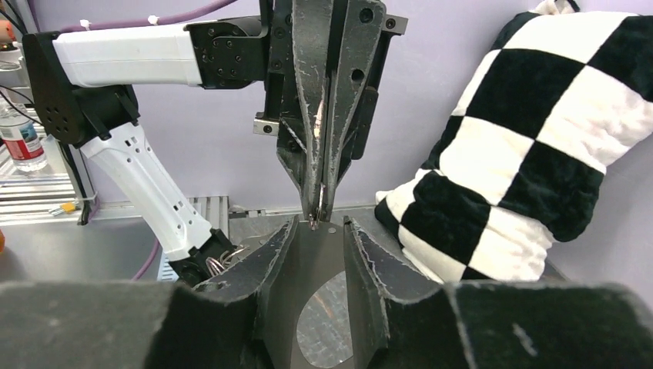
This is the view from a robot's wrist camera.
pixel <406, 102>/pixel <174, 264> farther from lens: Pixel <406, 102>
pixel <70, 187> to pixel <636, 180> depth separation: 0.17 metres
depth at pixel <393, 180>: 0.93 metres
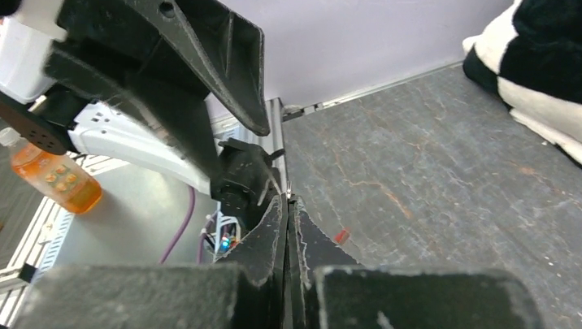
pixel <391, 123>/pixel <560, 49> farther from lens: Pixel <391, 123>
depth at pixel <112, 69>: 0.21 metres
